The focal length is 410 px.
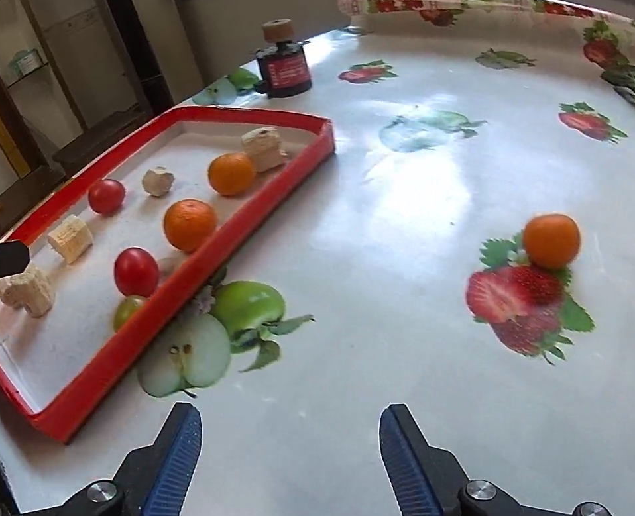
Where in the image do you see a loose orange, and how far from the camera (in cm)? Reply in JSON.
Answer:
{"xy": [551, 241], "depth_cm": 19.4}

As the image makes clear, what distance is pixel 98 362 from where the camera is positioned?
0.583 ft

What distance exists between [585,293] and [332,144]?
215 mm

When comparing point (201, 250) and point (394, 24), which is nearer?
point (201, 250)

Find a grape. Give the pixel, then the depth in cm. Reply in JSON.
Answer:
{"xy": [128, 310], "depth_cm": 20.9}

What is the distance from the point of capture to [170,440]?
8.9 centimetres

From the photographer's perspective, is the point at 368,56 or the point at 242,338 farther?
the point at 368,56

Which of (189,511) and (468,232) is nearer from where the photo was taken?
(189,511)

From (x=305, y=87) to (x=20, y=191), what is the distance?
1.795 m

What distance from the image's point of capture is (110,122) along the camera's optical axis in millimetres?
1508

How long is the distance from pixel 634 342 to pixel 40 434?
333 mm

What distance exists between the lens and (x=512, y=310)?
0.194 metres

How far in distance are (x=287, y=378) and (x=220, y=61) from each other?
2.145 meters

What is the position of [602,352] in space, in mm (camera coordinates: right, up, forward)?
(145, -42, 166)

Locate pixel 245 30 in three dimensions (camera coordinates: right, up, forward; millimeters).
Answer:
(-322, 1114, 1736)

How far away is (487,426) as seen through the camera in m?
0.154

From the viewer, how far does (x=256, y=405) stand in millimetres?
181

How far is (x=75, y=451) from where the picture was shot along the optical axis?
0.172m

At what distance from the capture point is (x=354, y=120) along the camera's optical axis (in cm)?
37.2
